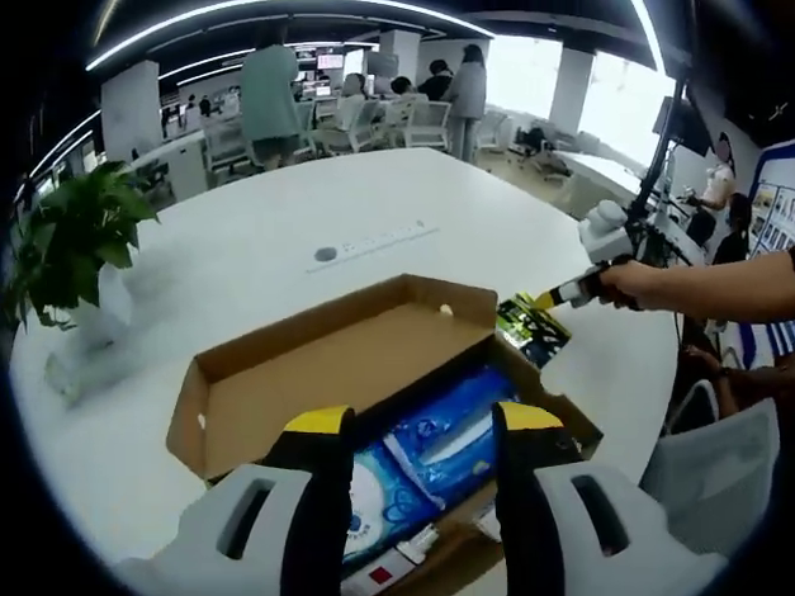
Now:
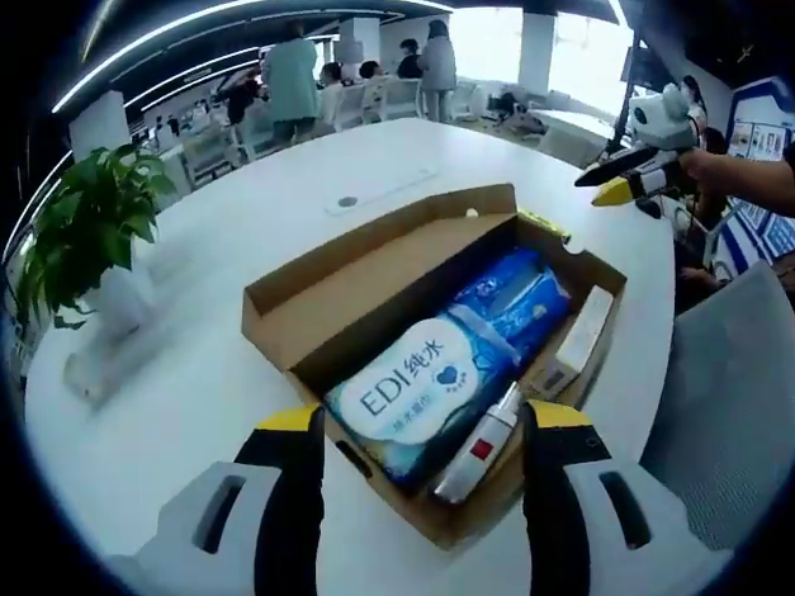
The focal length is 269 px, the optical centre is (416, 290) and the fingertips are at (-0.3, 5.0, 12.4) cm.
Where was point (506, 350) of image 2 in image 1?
[429, 500]
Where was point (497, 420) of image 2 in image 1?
[402, 555]
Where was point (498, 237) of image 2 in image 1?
[462, 361]
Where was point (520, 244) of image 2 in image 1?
[492, 362]
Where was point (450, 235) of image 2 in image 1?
[407, 346]
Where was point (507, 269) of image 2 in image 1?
[464, 401]
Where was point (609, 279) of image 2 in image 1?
[581, 430]
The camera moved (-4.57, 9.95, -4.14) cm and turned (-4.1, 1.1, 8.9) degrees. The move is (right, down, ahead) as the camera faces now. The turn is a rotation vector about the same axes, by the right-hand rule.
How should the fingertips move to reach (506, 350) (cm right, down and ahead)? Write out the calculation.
Match in image 1: (429, 500)
Lens distortion: too large to triangulate
Estimated depth ≈ 21.9 cm
Right of the camera ≈ 7.8 cm
Down from the camera ≈ 5.2 cm
Offset = (right, down, depth) − fingertips = (7.8, 5.2, 21.9) − (-0.3, 5.0, 12.4) = (8.1, 0.2, 9.5) cm
Is that point where the fingertips would close? no
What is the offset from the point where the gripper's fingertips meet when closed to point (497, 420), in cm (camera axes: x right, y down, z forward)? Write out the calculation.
Match in image 1: (402, 555)
Lens distortion: too large to triangulate
Estimated depth ≈ 19.2 cm
Right of the camera ≈ 6.5 cm
Down from the camera ≈ 10.5 cm
Offset = (right, down, depth) − fingertips = (6.5, 10.5, 19.2) − (-0.3, 5.0, 12.4) = (6.8, 5.5, 6.8) cm
Is that point where the fingertips would close? no
